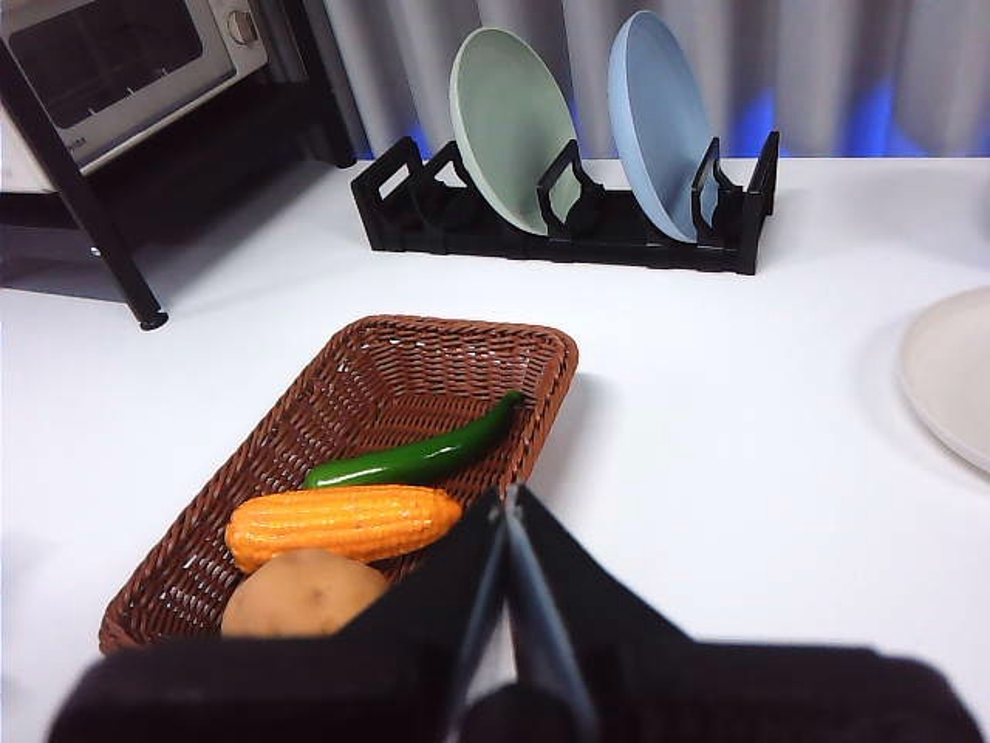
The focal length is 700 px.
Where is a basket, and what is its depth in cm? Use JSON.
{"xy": [372, 397], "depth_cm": 54.0}
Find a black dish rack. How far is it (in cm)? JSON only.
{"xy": [573, 215], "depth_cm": 69.9}
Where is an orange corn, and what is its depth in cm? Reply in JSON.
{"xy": [342, 522], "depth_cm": 40.1}
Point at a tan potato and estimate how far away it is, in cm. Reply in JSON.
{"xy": [305, 596], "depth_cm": 34.7}
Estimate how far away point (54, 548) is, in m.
0.507
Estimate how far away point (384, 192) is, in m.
0.849
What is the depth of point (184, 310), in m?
0.740
